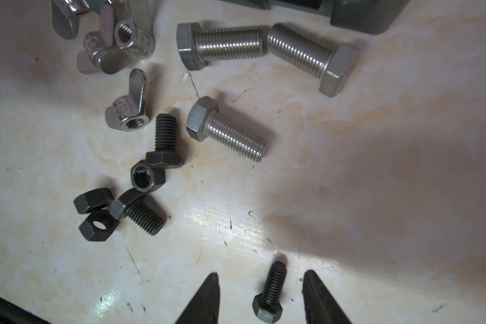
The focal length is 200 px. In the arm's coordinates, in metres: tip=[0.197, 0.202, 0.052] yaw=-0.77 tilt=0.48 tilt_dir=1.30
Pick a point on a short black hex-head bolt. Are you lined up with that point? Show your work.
Short black hex-head bolt: pixel (269, 295)
Where the gripper would land: (279, 247)
Error right in the picture ~ -0.005 m
Error up in the picture ~ -0.027 m
Picture right, in the arm's axes = (cos(yaw), sin(yaw)) = (cos(-0.77), sin(-0.77)) = (0.718, -0.696)
Picture up, in the arm's axes = (-sin(yaw), cos(yaw)) = (0.696, 0.718)
Move = error right * picture right + error up * picture up = -0.005 * (0.718, -0.696) + (-0.027) * (0.696, 0.718) = (-0.022, -0.016) m
Target = tip + move = (0.197, 0.202) + (-0.022, -0.016) = (0.175, 0.186) m
Distance to move = sqrt((-0.022)**2 + (-0.016)**2) = 0.027 m
Lined up (within 0.02 m)? 0.027 >= 0.02, so no
